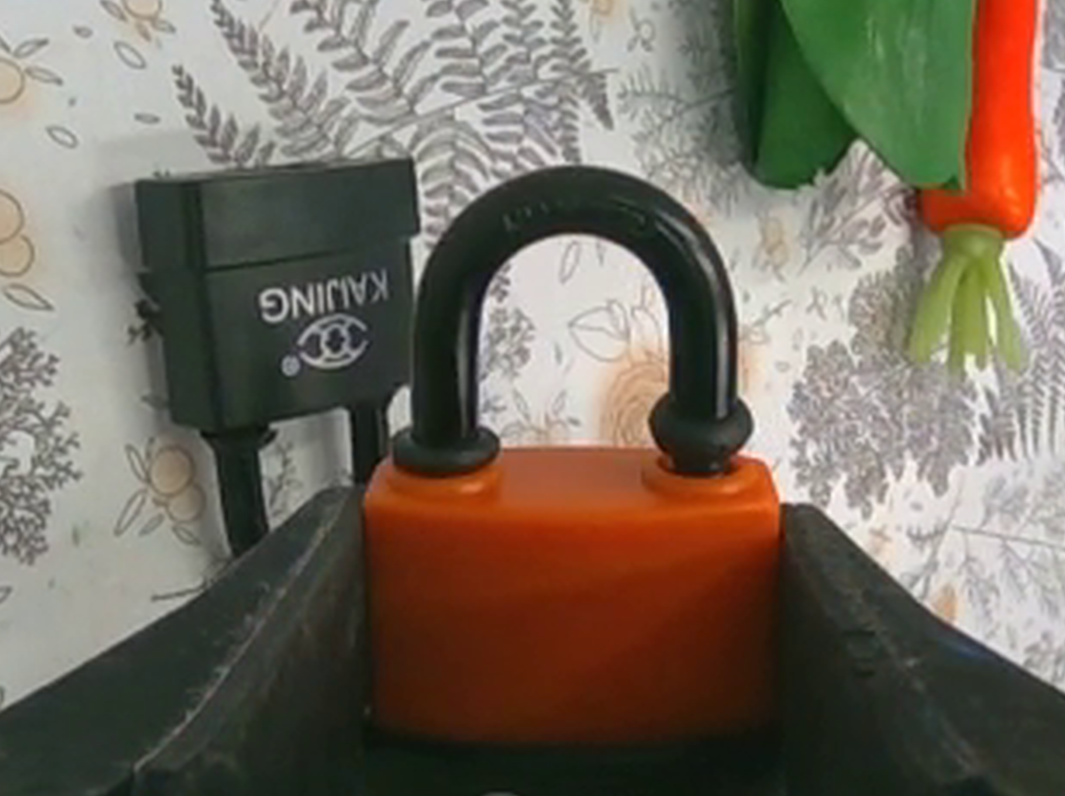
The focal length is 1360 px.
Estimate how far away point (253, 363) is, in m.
0.252
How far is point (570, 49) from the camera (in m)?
0.356
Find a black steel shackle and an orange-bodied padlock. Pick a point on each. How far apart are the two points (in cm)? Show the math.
Black steel shackle: pixel (701, 422), depth ≈ 13.1 cm
Orange-bodied padlock: pixel (570, 597), depth ≈ 12.9 cm
Gap in the image plane ≈ 2.1 cm
Depth gap = 13.1 − 12.9 = 0.2 cm
Total distance = √(gap in the image plane² + depth gap²) = √(2.1² + 0.2²) = 2.1 cm
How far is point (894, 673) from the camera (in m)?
0.094
